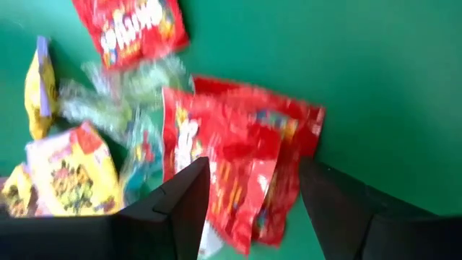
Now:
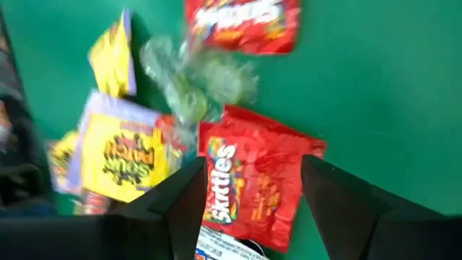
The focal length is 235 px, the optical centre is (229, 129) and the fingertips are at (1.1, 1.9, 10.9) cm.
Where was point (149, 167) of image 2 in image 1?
[89, 185]
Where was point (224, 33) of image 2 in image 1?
[127, 49]
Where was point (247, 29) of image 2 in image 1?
[146, 35]
